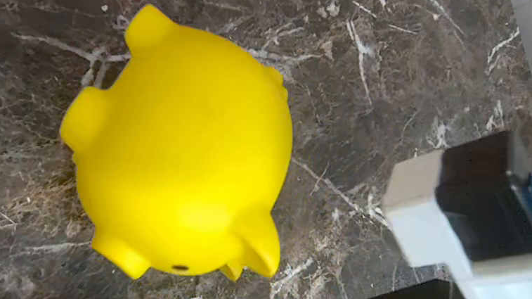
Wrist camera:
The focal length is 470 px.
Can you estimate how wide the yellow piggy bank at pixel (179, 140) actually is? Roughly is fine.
11 cm
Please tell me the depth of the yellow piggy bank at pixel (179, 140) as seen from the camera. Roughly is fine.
21 cm
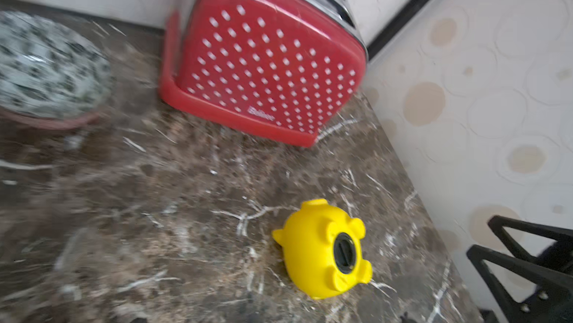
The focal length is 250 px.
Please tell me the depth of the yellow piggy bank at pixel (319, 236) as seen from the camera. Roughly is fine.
28 cm
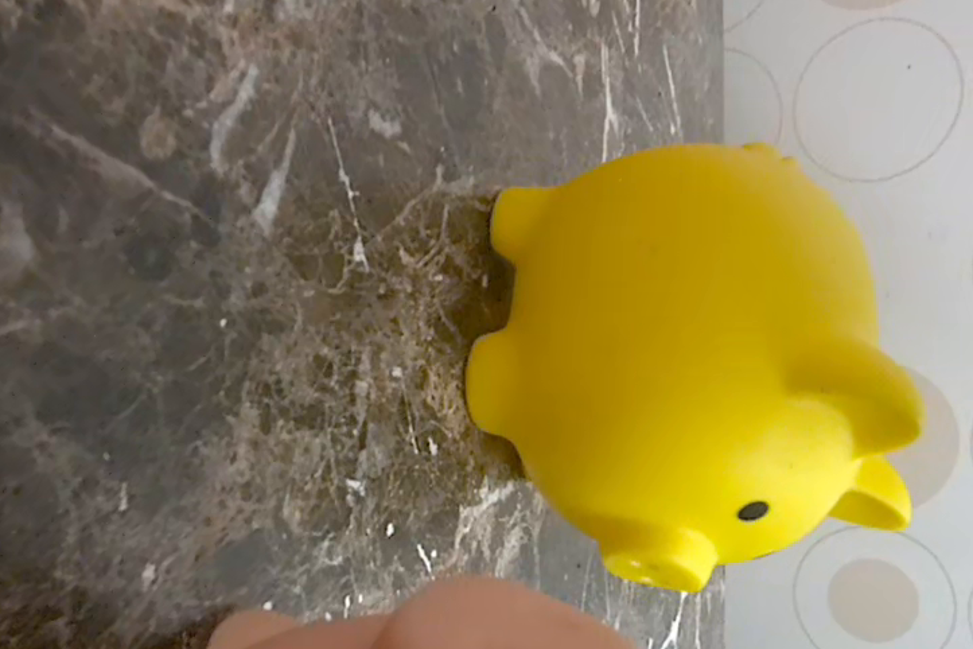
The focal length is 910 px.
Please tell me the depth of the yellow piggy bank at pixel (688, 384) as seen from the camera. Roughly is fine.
22 cm
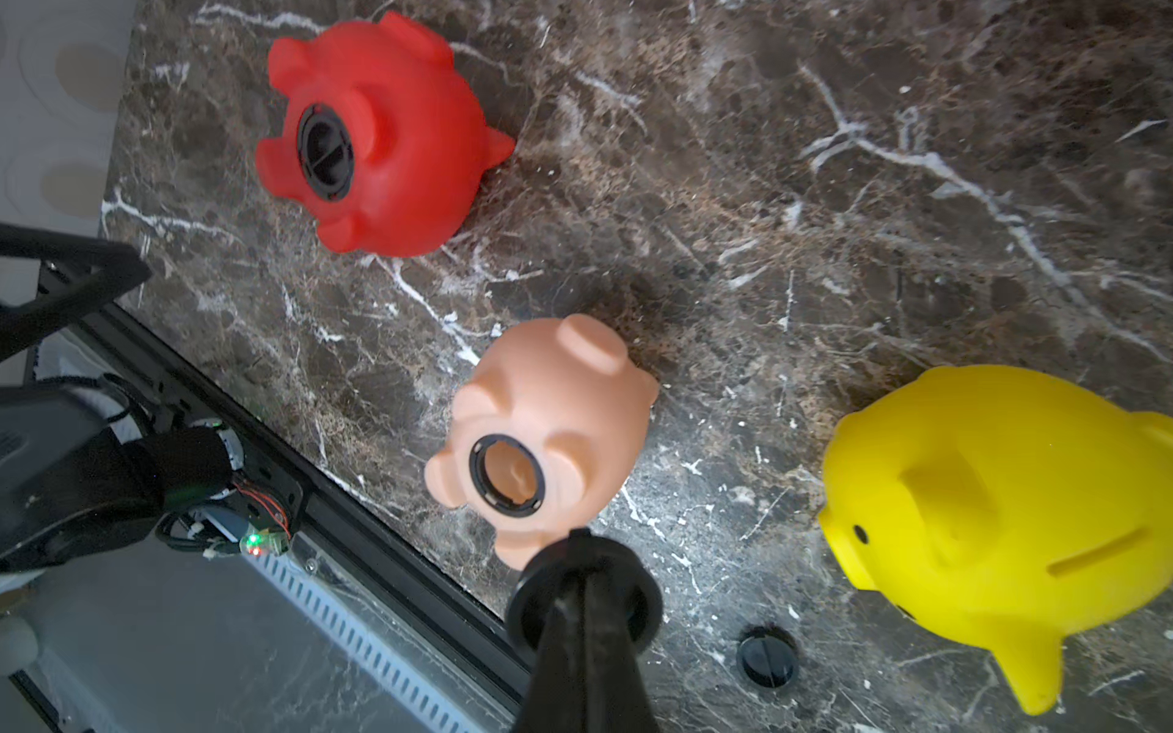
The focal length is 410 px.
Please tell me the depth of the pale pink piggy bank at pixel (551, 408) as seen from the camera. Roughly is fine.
19 cm
